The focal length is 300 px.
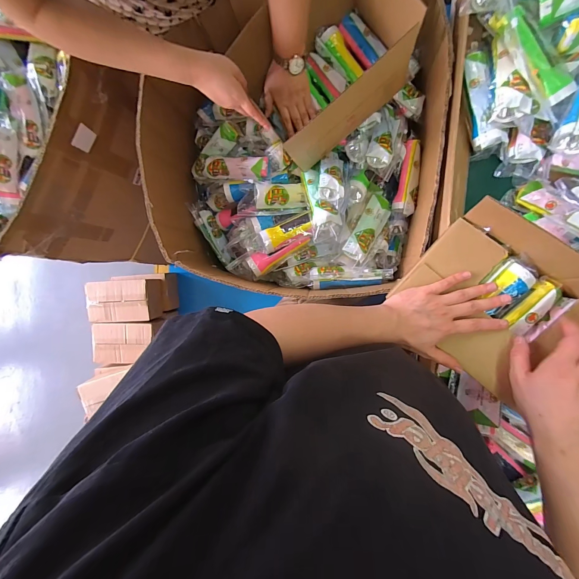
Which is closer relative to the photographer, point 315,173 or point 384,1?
point 384,1

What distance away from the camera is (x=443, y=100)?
1.821 feet

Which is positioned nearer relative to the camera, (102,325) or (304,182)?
(304,182)

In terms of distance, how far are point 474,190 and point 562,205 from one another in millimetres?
137

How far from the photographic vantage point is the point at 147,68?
1.567 feet

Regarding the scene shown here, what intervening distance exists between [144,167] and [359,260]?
0.51 m

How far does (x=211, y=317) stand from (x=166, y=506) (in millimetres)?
176

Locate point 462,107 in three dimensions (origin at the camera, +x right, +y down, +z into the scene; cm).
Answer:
(32.6, -34.2, 55.5)

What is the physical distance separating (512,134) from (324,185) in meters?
0.35

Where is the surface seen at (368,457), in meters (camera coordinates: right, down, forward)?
(0.048, 0.102, 0.180)

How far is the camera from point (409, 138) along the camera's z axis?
692 mm

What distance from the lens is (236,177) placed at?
726 mm

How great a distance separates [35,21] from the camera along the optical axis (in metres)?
0.40

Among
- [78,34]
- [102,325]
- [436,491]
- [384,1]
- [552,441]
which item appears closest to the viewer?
[436,491]

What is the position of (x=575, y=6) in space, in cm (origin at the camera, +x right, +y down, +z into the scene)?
(41.9, -41.4, 43.2)

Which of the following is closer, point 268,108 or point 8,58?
point 268,108

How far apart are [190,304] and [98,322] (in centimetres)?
41.9

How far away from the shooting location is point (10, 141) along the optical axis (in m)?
0.69

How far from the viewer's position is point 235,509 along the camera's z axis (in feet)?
0.44

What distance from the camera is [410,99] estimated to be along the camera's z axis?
0.69 m

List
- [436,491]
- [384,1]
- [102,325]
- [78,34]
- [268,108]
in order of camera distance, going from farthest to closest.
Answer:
1. [102,325]
2. [268,108]
3. [384,1]
4. [78,34]
5. [436,491]

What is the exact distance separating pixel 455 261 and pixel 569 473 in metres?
0.28

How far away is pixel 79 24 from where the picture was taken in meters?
0.42
